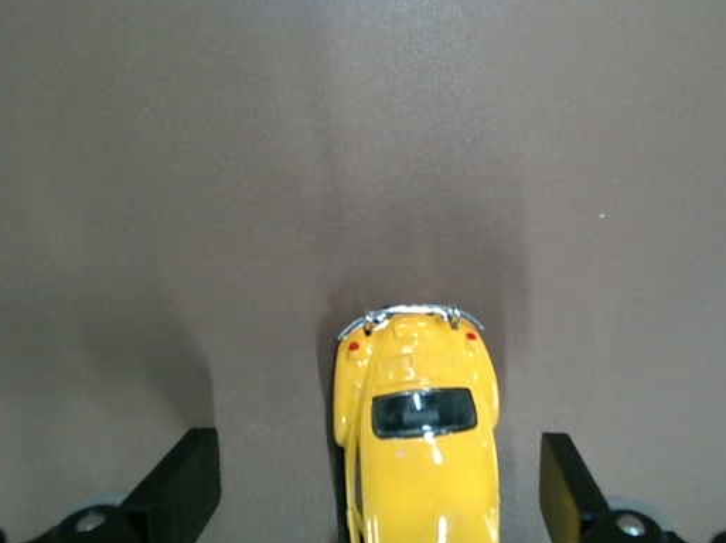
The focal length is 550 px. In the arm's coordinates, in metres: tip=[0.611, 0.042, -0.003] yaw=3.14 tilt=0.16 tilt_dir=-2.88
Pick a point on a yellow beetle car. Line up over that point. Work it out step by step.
Yellow beetle car: at (418, 470)
Where the gripper would land: (384, 444)
Offset right in the picture ≈ 0.005 m
Offset up in the picture ≈ 0.008 m, ignoring height (the point only appears below the landing spot because of the viewpoint)
Picture right, in the arm's axes = (cos(yaw), sin(yaw)) = (cos(3.14), sin(3.14)) = (-1.000, 0.002)
Picture up, in the arm's axes = (-sin(yaw), cos(yaw)) = (-0.002, -1.000)
Move = offset right × picture right + offset up × picture up = 0.005 × (-1.000, 0.002) + 0.008 × (-0.002, -1.000) = (-0.005, -0.008) m
New position = tip + move = (0.611, 0.042) + (-0.005, -0.008) = (0.606, 0.034) m
Length of the move = √((-0.005)² + (-0.008)²) = 0.009 m
Lined up to begin with (within 0.02 m)? 0.009 < 0.02, so yes
